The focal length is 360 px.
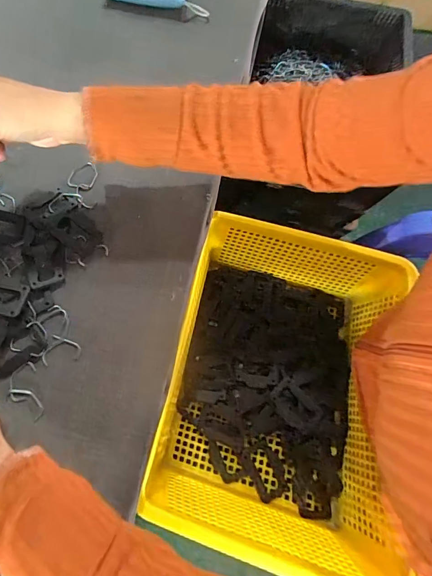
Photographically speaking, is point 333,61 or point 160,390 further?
point 333,61

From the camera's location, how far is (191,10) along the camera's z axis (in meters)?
0.448

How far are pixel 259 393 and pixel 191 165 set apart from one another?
280mm

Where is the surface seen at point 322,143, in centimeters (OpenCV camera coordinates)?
(7.9, -11.6, 28.5)

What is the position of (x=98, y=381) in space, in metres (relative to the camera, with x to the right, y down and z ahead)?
(-0.110, 0.080, 0.330)

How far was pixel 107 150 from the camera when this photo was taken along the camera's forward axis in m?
0.286

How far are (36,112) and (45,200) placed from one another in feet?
0.397

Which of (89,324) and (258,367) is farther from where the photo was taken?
(258,367)

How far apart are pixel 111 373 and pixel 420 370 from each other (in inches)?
9.05

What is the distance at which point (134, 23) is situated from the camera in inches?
17.95

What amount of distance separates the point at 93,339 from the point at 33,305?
6.6 centimetres

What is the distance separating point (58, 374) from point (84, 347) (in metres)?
0.032

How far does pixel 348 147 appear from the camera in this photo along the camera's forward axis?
10.72 inches

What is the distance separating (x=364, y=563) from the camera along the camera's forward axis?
0.408 m

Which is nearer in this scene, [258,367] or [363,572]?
[363,572]

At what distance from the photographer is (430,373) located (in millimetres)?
254

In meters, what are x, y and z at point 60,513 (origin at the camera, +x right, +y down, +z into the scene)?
(-0.100, 0.134, 0.239)

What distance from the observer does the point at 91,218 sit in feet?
1.172

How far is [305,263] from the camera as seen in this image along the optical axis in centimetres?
48.4

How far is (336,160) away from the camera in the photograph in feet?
0.951

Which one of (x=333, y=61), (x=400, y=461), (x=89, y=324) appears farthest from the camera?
(x=333, y=61)

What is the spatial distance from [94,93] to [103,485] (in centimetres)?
31.7

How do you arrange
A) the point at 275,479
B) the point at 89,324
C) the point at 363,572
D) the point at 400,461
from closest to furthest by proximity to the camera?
1. the point at 400,461
2. the point at 89,324
3. the point at 363,572
4. the point at 275,479
